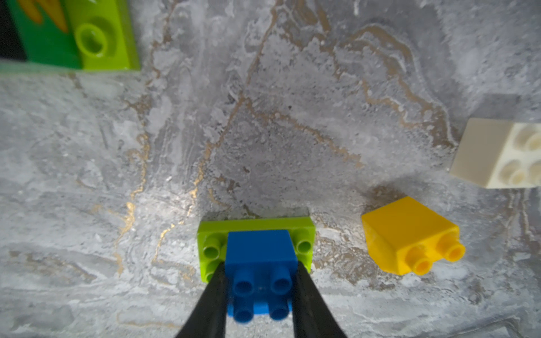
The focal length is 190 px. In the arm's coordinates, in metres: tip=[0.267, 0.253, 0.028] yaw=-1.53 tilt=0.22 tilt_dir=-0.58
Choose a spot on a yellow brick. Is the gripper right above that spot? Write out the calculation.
Yellow brick: pixel (412, 237)
Spot straight below the gripper: (263, 273)
Gap right in the picture ≈ 0.073 m
Gap up in the picture ≈ 0.018 m
Picture right, in the arm's axes = (cos(yaw), sin(yaw)) = (cos(-1.53), sin(-1.53)) = (0.041, -0.999)
Picture up, in the arm's axes = (-sin(yaw), cos(yaw)) = (0.999, 0.041)
Move = gap right × picture right + gap up × picture up = 0.073 × (0.041, -0.999) + 0.018 × (0.999, 0.041) = (0.021, -0.072) m
Goal = tip + move = (0.267, 0.253) + (0.021, -0.072) = (0.288, 0.181) m
Distance to move = √(0.021² + (-0.072)²) = 0.075 m
Lined up (within 0.02 m)? 0.075 ≥ 0.02, so no
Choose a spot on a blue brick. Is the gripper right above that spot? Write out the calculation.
Blue brick: pixel (260, 256)
Spot straight below the gripper: (263, 273)
Gap right in the picture ≈ -0.003 m
Gap up in the picture ≈ 0.017 m
Picture right, in the arm's axes = (cos(yaw), sin(yaw)) = (cos(-1.53), sin(-1.53)) = (0.041, -0.999)
Picture up, in the arm's axes = (-sin(yaw), cos(yaw)) = (0.999, 0.041)
Move = gap right × picture right + gap up × picture up = -0.003 × (0.041, -0.999) + 0.017 × (0.999, 0.041) = (0.017, 0.004) m
Goal = tip + move = (0.267, 0.253) + (0.017, 0.004) = (0.284, 0.257) m
Distance to move = √(0.017² + 0.004²) = 0.017 m
Lined up (within 0.02 m)? 0.017 < 0.02, so yes
